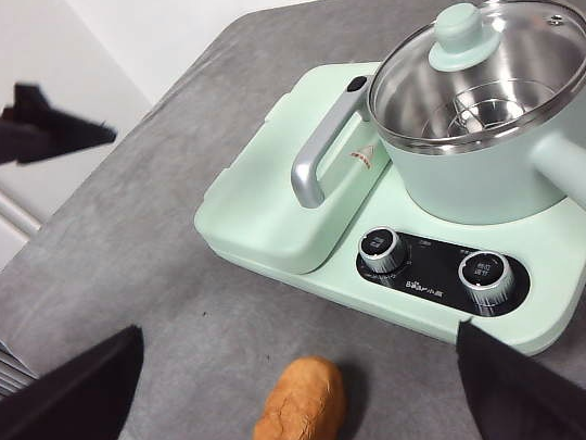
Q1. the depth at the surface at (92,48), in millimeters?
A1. 1521 millimeters.

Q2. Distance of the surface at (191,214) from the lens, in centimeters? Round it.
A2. Roughly 68 centimeters from the viewpoint.

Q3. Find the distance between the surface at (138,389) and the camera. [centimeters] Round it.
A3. The surface at (138,389) sits about 52 centimeters away.

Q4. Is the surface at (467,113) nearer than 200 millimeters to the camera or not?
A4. No

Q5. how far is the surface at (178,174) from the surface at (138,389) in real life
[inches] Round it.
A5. Estimated: 14 inches.

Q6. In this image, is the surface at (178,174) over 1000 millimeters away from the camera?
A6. No

